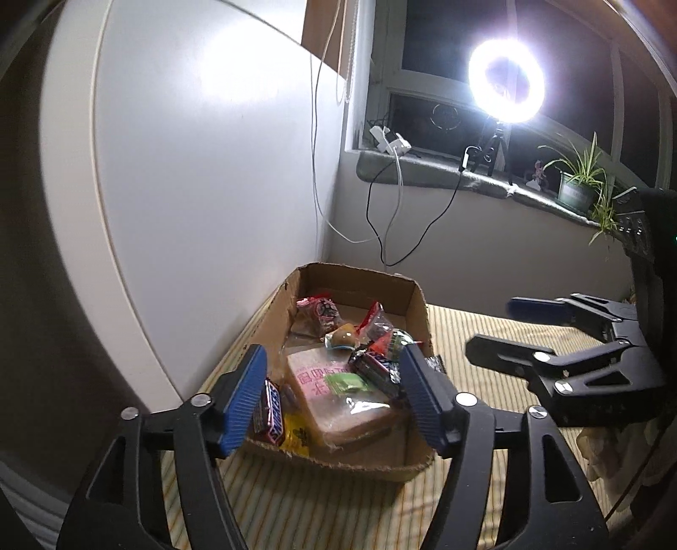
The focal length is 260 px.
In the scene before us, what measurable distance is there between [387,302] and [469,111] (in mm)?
1351

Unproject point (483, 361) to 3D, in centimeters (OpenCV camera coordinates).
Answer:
(8.5, 4.5, 12.4)

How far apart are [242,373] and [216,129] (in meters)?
0.221

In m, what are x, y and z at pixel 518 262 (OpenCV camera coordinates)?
(0.553, -0.053, 0.633)

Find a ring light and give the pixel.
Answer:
(505, 81)

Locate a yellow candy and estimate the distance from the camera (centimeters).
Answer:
[296,436], 20.0 centimeters

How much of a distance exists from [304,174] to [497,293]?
0.663 m

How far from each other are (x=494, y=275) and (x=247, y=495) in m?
0.788

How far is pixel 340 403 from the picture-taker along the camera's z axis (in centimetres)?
20.7

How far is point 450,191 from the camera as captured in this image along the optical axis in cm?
60.4

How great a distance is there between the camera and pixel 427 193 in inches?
24.62

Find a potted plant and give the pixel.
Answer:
(579, 186)

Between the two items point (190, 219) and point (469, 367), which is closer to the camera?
point (190, 219)

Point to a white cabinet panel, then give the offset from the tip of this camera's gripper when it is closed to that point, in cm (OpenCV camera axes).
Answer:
[203,169], offset (-11.8, -13.6, 7.0)

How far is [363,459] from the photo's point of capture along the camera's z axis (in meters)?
0.193

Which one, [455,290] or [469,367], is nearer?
[469,367]

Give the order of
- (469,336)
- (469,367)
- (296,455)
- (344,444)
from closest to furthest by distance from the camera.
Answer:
(296,455) < (344,444) < (469,367) < (469,336)

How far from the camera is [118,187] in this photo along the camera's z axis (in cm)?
11.9

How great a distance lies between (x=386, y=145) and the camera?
0.666 metres

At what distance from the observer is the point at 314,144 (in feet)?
1.472

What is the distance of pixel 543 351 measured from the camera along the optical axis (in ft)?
0.321

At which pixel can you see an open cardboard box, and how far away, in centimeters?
(416, 313), 32.2 centimeters

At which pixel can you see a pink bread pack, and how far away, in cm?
(334, 389), 21.0 cm
